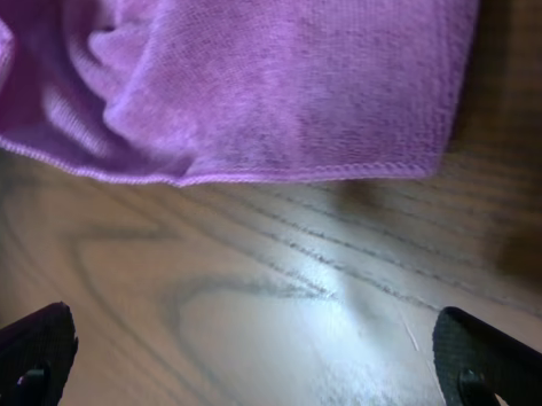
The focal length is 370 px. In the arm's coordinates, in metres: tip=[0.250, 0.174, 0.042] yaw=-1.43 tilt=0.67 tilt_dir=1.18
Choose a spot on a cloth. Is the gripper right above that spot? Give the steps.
Cloth: pixel (178, 88)
Where the gripper would land: (334, 277)
Error right in the picture ≈ -0.065 m
Error up in the picture ≈ 0.074 m
Picture right, in the arm's axes = (cos(yaw), sin(yaw)) = (cos(-1.43), sin(-1.43)) = (0.140, -0.990)
Picture up, in the arm's axes = (-sin(yaw), cos(yaw)) = (0.990, 0.140)
Move = error right × picture right + error up × picture up = -0.065 × (0.140, -0.990) + 0.074 × (0.990, 0.140) = (0.064, 0.075) m
New position = tip + move = (0.250, 0.174) + (0.064, 0.075) = (0.314, 0.249) m
Distance to move = √(0.064² + 0.075²) = 0.099 m
Lined up (within 0.02 m)? 0.099 ≥ 0.02, so no
